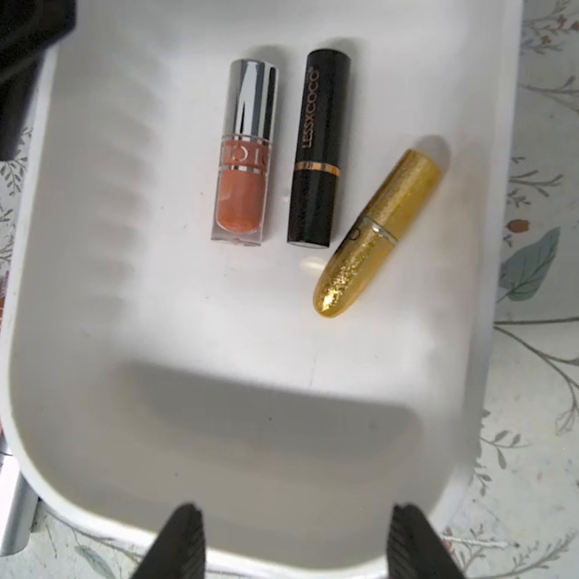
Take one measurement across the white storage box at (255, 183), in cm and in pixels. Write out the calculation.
True span ~ 16.7 cm
Edge pixels: (30, 156), (501, 213)
Span in the image = sqrt((501 - 30)**2 + (213 - 156)**2) = 474 px
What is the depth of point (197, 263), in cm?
23.8
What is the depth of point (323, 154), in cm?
21.4
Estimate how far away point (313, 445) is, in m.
0.22
